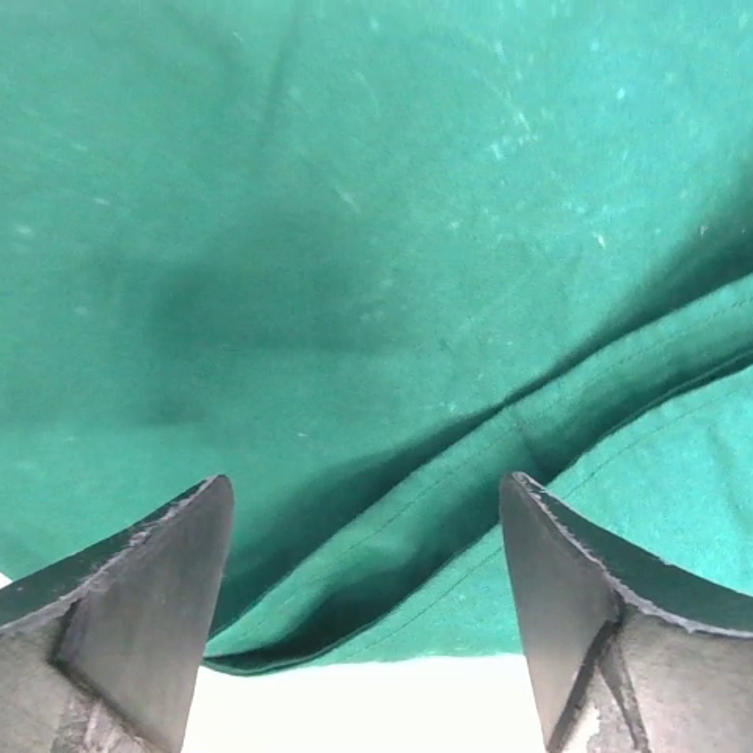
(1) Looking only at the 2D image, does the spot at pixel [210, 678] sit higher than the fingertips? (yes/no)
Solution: No.
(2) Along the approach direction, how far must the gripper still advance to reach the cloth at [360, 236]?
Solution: About 57 millimetres.
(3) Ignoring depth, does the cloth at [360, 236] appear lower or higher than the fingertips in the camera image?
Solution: Higher.
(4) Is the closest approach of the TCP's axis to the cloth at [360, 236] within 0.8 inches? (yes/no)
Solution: No.
